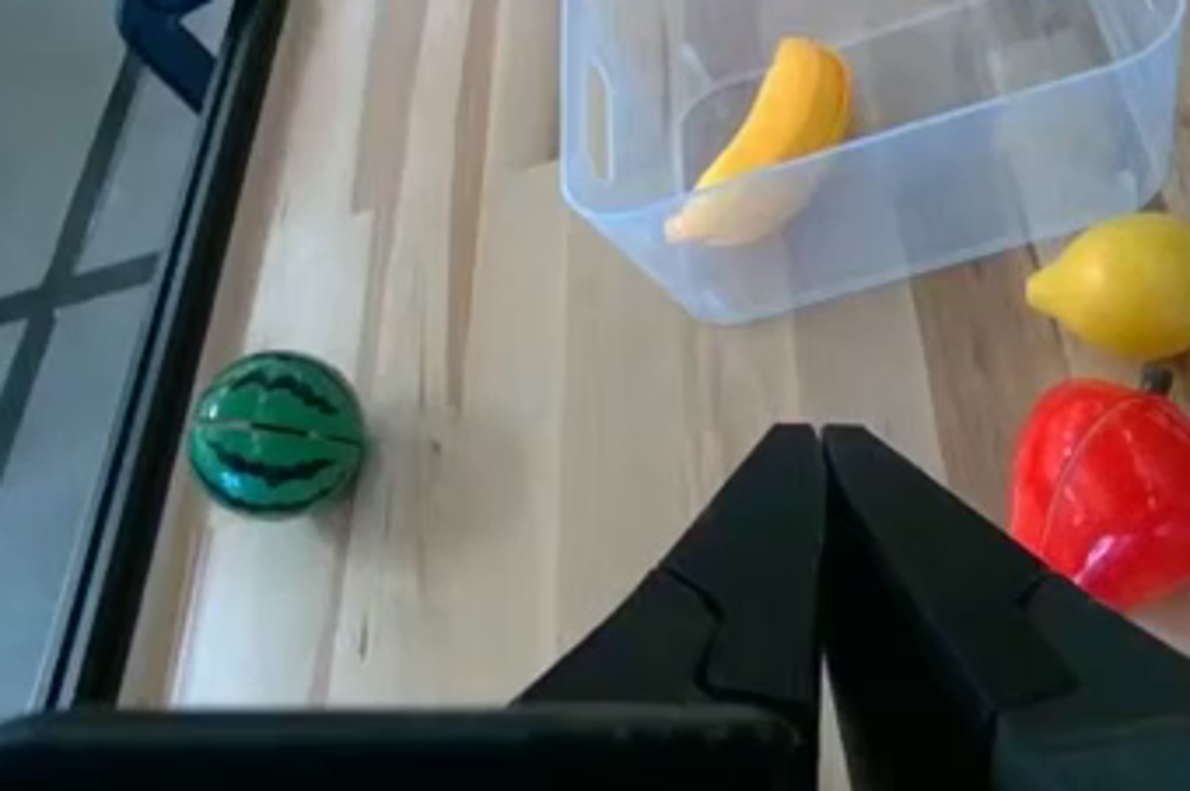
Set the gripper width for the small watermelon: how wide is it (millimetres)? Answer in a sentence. A grasp on the small watermelon requires a jaw opening of about 60mm.
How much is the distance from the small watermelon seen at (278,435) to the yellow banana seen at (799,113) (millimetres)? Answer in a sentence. The estimated distance from the yellow banana seen at (799,113) to the small watermelon seen at (278,435) is 218mm.
